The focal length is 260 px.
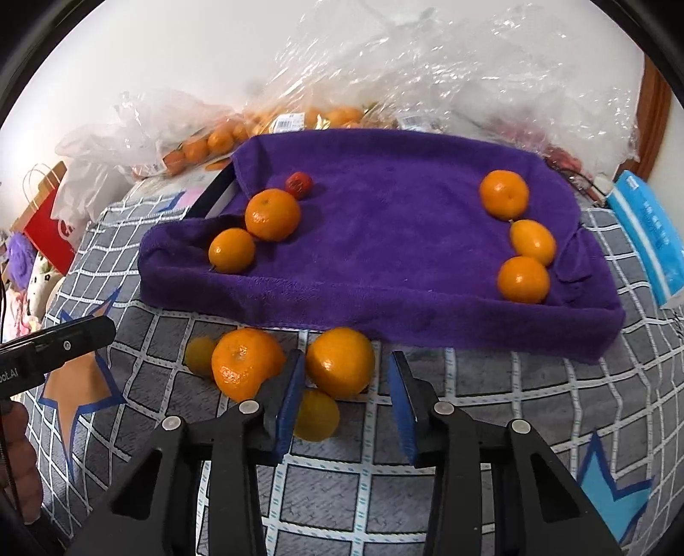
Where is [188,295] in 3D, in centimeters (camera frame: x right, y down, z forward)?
(-10.3, 0.3, 15.0)

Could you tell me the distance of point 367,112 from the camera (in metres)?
0.284

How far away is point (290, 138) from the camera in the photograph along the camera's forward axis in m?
0.247

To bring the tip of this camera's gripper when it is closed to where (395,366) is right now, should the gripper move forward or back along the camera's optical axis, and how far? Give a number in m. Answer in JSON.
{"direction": "back", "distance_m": 0.028}

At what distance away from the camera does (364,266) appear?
0.561 feet

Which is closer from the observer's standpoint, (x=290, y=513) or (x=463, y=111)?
(x=290, y=513)

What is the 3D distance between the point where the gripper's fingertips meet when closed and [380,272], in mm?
65

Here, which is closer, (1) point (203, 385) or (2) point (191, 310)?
(1) point (203, 385)

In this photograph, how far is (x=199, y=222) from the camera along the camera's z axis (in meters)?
0.172

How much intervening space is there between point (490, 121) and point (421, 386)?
29.4cm

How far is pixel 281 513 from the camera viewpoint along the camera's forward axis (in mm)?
92

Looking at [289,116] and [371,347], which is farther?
[289,116]

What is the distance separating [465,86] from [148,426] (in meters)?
0.396

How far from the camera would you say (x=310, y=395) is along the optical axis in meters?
0.113

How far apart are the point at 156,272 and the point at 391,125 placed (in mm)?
272

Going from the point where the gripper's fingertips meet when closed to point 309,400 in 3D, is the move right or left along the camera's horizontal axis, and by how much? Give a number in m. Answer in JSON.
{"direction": "left", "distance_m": 0.018}

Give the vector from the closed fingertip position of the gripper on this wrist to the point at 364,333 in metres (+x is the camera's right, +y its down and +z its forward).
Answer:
(0.009, -0.014, 0.010)

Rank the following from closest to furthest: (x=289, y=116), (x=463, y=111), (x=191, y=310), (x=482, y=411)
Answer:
(x=482, y=411), (x=191, y=310), (x=463, y=111), (x=289, y=116)

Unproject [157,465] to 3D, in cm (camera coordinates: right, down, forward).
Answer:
(-5.3, 4.9, 4.7)

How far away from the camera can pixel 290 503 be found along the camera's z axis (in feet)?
0.315

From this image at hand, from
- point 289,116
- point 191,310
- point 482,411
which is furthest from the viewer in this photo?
point 289,116

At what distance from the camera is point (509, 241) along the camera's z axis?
170mm

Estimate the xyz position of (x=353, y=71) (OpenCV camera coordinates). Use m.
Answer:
(0.008, -0.276, 0.246)

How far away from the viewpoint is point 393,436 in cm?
11.6

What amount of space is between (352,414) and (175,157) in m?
0.390

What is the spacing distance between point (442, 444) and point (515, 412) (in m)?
0.083

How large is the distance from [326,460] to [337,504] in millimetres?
25
